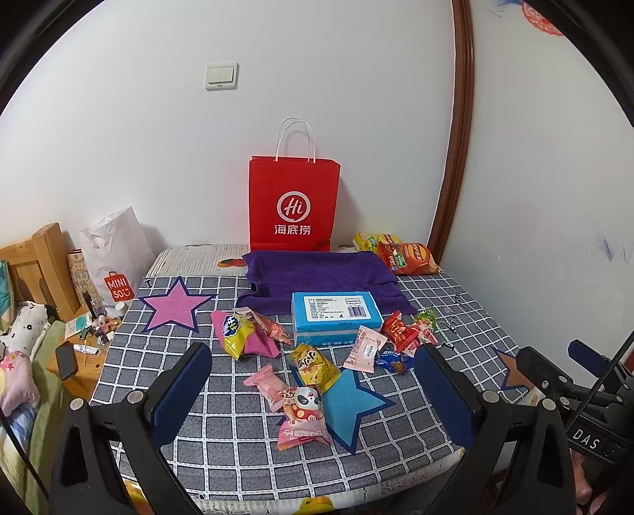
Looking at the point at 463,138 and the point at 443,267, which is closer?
the point at 463,138

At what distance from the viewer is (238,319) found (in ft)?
1.22

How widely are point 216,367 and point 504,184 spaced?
0.90 metres

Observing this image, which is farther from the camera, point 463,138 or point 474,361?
point 463,138

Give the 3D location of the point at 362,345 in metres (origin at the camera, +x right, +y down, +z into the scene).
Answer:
(0.084, 0.119, 0.396)

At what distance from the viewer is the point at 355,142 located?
0.65 meters

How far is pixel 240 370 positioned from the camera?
1.185 feet

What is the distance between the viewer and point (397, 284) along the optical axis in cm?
62.4

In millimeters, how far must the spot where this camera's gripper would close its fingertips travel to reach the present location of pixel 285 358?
287

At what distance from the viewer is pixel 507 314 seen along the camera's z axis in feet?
1.91

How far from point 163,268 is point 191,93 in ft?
1.64

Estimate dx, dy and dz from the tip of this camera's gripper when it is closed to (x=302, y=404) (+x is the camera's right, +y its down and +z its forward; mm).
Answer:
(-13, 130, 150)

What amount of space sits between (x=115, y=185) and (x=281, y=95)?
573 millimetres

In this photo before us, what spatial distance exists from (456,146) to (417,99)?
222 millimetres

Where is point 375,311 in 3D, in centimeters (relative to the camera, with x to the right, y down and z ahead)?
(11.6, 6.7, 43.7)

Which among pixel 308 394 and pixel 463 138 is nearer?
pixel 308 394

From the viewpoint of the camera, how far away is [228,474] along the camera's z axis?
0.696 feet

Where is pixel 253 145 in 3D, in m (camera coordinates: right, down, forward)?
(-0.165, -0.364, 0.599)

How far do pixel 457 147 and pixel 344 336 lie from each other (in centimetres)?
78.1

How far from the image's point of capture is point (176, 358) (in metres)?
0.35

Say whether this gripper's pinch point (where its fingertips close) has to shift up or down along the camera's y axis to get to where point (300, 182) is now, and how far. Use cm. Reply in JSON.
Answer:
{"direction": "up", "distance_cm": 26.3}

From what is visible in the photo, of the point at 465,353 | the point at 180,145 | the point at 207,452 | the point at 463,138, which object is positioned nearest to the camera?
the point at 207,452

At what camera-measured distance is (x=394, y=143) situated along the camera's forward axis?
26.55 inches

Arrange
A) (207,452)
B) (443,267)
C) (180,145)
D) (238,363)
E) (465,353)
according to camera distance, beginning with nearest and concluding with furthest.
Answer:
1. (207,452)
2. (238,363)
3. (465,353)
4. (180,145)
5. (443,267)

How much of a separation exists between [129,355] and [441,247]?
1.04 meters

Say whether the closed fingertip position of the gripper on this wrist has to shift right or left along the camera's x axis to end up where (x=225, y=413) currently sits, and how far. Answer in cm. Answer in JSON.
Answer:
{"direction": "left", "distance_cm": 12.1}

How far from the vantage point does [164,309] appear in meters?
0.45
